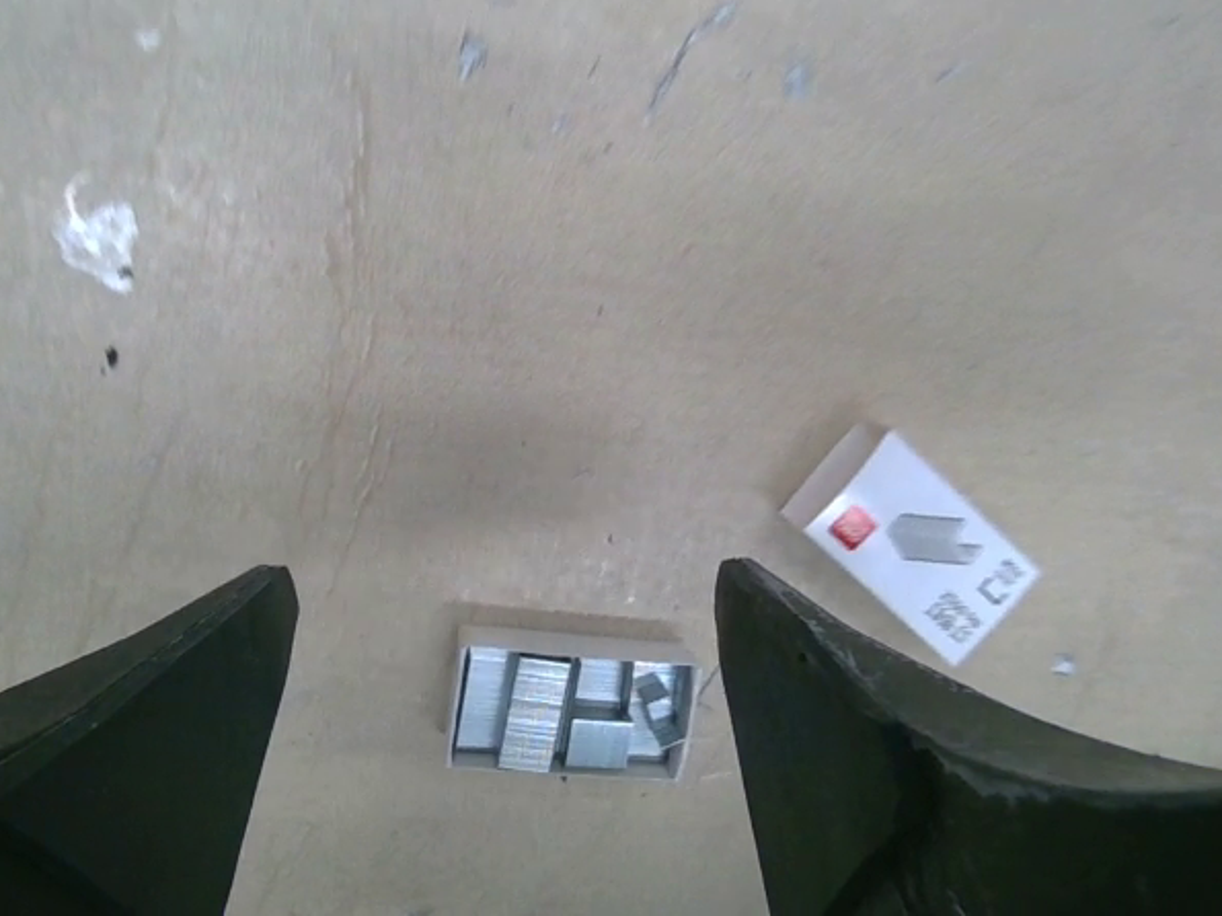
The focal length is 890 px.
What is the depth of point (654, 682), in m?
0.202
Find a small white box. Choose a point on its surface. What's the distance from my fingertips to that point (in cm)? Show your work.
Where the fingertips would meet: pixel (504, 581), depth ≈ 14.8 cm
Small white box: pixel (880, 510), depth ≈ 19.7 cm
Ahead = object depth - fingertip depth = 19.7 - 14.8 = 4.9 cm
Right of the fingertips ≈ 8.1 cm
Down from the fingertips ≈ -0.7 cm
Distance = √(ahead² + right² + down²) = √(4.9² + 8.1² + (-0.7)²) = 9.5 cm
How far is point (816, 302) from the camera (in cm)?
20.3
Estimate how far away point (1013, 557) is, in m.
0.204
